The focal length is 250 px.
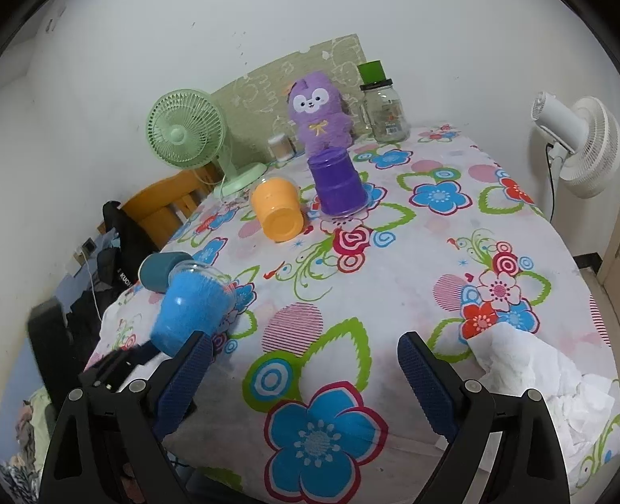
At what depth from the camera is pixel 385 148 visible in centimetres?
47.3

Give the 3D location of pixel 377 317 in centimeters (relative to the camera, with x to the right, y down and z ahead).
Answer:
(5.5, 5.2, 18.8)

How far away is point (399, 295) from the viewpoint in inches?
7.68

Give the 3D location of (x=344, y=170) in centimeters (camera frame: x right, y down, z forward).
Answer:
(4.2, -9.9, 28.7)

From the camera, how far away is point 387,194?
32.4cm

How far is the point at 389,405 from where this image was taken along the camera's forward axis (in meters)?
0.13

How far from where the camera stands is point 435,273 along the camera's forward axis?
196 mm

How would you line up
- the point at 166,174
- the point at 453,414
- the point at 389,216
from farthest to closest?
the point at 166,174 > the point at 389,216 > the point at 453,414

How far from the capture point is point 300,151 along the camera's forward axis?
68.2 centimetres

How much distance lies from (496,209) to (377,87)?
347 mm

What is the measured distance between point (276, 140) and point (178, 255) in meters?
0.45

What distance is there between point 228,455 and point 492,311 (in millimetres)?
228

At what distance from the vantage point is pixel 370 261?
0.24m

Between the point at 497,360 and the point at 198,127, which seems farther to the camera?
the point at 198,127

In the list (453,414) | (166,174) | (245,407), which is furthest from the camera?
(166,174)

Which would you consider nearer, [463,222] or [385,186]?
[463,222]

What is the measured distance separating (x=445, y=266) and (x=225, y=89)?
2.380ft

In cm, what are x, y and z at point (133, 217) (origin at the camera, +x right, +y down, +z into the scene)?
(-82.7, -17.6, 93.9)

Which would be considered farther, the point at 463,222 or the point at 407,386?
the point at 463,222

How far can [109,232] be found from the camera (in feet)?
3.08

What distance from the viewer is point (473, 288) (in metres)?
0.17

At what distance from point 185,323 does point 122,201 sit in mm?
1133

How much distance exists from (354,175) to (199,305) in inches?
9.11
